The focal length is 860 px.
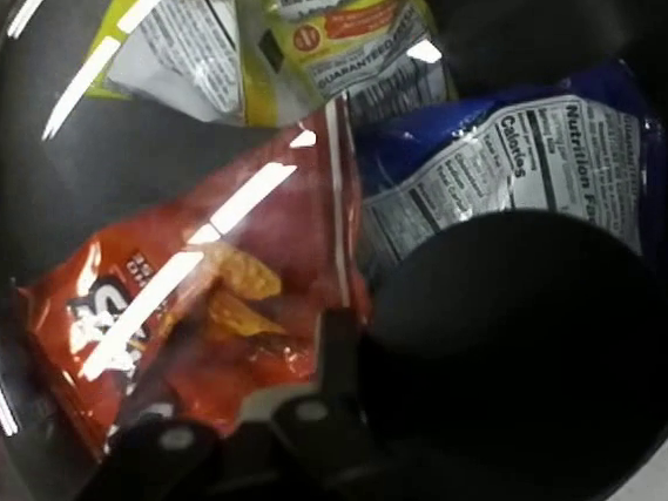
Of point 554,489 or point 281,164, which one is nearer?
point 554,489

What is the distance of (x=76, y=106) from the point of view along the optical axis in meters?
0.301

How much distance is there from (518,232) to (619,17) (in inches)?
6.52

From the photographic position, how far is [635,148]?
0.267 metres

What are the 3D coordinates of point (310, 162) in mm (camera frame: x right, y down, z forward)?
(-7, -25, 244)

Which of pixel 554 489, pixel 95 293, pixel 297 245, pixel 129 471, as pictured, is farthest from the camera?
pixel 95 293

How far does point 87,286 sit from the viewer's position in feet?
0.927

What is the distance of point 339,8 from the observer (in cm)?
25.2

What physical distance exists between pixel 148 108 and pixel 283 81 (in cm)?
7.3

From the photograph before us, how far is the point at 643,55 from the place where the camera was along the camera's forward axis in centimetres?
28.6

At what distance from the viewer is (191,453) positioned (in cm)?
11.3

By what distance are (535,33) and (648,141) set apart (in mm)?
54

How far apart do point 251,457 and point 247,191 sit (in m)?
0.136

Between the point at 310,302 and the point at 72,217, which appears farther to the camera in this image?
the point at 72,217

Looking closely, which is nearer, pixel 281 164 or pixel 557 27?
pixel 281 164

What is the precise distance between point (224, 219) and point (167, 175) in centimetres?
6.8

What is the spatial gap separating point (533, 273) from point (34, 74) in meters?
0.209

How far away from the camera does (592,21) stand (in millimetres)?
290

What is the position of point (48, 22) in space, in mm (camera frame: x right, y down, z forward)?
(-96, -76, 291)

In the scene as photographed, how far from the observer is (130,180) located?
0.306 m

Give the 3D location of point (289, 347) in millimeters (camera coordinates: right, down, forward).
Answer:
(-13, 29, 256)

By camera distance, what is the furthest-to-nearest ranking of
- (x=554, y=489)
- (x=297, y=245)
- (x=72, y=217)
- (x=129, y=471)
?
(x=72, y=217)
(x=297, y=245)
(x=554, y=489)
(x=129, y=471)

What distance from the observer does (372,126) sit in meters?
0.278
